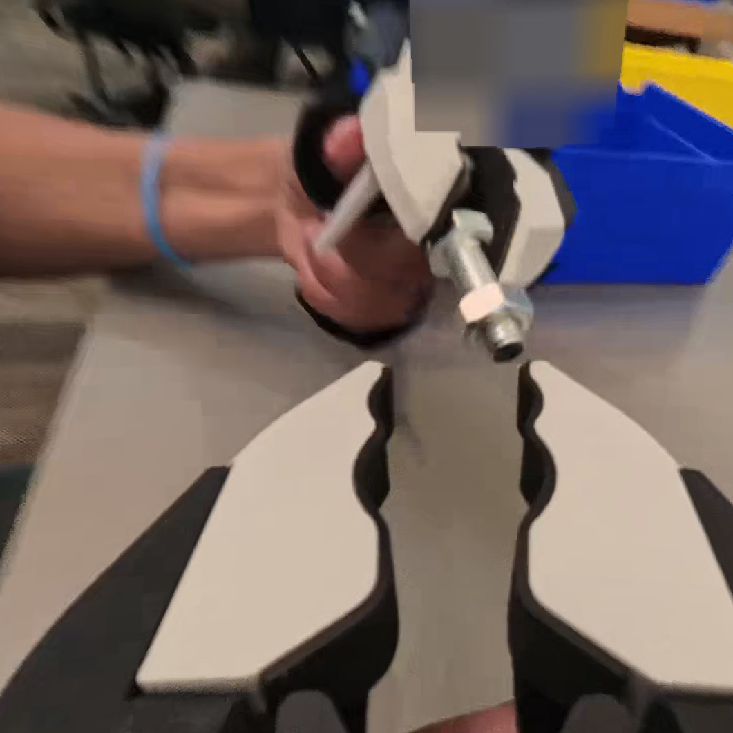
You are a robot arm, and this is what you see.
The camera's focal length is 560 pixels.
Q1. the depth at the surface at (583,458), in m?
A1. 0.089 m

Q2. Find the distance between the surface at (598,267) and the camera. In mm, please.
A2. 407 mm

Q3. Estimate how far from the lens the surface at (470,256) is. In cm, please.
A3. 13.3 cm

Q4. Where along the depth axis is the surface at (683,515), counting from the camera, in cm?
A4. 7.5 cm

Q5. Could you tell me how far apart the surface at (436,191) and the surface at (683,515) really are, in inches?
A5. 3.7 in

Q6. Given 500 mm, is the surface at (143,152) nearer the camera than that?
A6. yes

